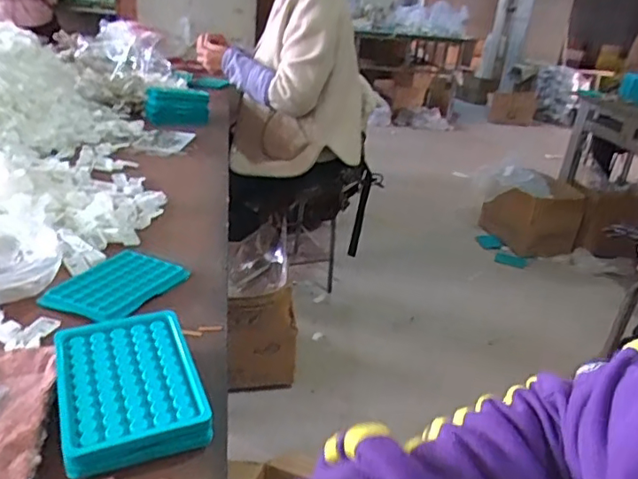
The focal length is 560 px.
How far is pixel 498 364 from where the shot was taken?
1.89 meters

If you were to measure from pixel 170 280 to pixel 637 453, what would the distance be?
0.47 metres

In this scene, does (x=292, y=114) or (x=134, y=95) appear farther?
(x=292, y=114)

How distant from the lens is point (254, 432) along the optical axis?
1.39 m

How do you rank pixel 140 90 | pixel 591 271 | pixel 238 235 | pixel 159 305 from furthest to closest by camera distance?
pixel 591 271 → pixel 238 235 → pixel 140 90 → pixel 159 305

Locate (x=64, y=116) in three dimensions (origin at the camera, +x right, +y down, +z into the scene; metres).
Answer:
(-0.512, -0.248, 1.122)

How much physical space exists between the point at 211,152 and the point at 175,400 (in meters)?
0.72

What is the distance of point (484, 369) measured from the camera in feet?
6.10

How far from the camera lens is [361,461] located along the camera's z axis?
28.8cm

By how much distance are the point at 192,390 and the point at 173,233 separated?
35.3cm

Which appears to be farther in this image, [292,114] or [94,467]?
[292,114]

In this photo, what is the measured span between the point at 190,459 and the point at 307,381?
1261 millimetres

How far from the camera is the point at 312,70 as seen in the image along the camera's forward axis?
154.1 cm

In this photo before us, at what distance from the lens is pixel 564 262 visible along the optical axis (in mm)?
2546

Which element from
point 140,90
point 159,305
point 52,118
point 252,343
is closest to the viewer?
point 159,305

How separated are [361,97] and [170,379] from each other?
5.051 feet

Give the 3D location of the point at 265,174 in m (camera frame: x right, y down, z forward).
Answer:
(-0.164, -0.198, 1.703)

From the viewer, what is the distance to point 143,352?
0.45m

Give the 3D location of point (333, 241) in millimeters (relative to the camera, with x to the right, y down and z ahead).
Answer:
(57, 7, 2177)

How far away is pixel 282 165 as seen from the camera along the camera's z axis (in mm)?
1673

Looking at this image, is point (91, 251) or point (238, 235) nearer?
point (91, 251)

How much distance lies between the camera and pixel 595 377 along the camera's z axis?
309 millimetres

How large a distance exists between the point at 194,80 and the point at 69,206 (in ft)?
3.83
